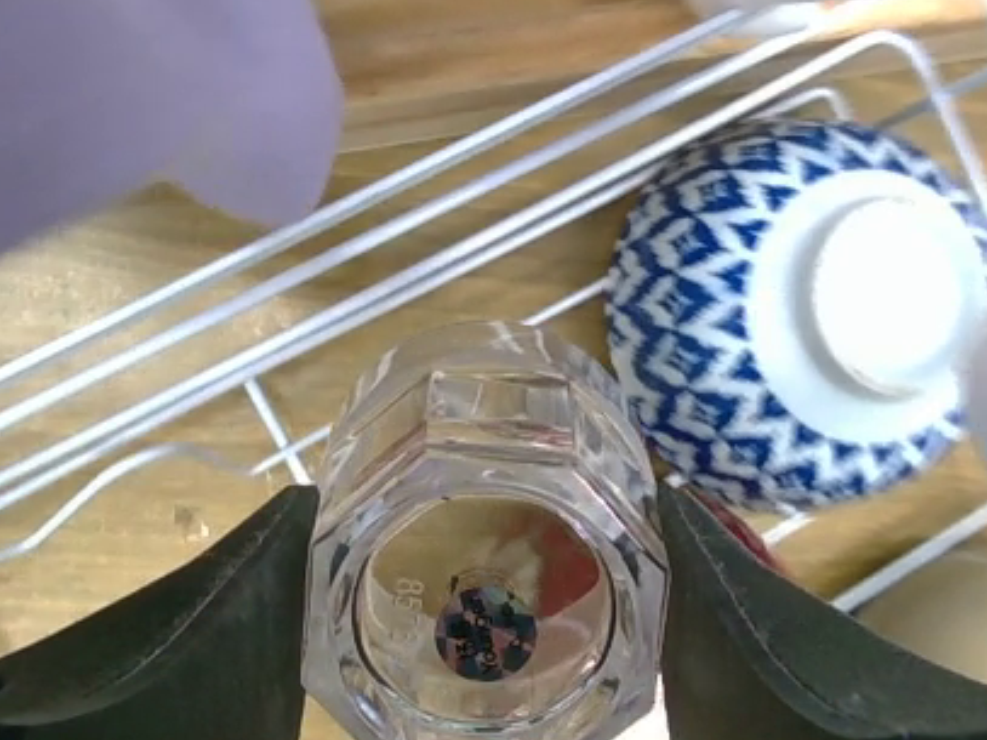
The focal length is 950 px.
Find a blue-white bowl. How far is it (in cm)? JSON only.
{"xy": [806, 275], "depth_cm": 22.7}
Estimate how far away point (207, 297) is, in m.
0.27
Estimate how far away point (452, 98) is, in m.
0.23
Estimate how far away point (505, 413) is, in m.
0.14
